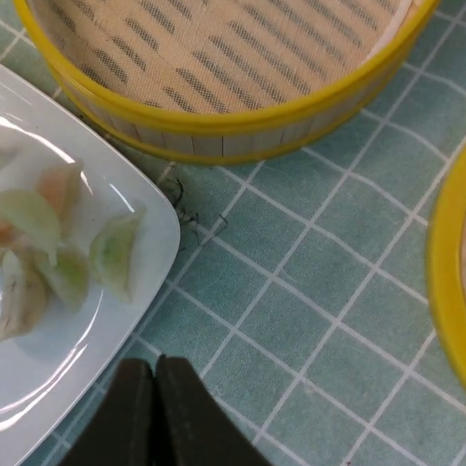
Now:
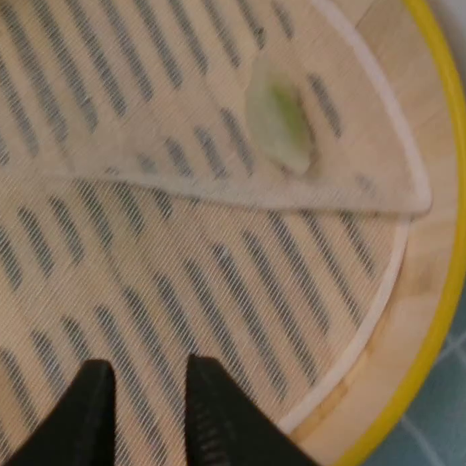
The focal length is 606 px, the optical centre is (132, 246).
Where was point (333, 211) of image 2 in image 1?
out of view
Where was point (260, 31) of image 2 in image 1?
out of view
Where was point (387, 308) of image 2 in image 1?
out of view
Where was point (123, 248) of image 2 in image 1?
out of view
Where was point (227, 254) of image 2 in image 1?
out of view
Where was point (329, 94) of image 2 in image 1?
out of view
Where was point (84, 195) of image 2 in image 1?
out of view
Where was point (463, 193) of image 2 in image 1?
out of view
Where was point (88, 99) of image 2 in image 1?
out of view
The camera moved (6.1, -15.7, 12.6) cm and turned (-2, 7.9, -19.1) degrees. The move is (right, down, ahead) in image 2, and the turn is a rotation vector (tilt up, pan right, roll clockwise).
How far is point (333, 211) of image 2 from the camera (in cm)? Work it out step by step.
Same point in image 1: out of view, so can't triangulate
Depth by eye ≈ 25.9 cm
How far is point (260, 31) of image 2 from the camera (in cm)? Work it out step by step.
Same point in image 1: out of view, so can't triangulate
Depth by eye ≈ 27.2 cm
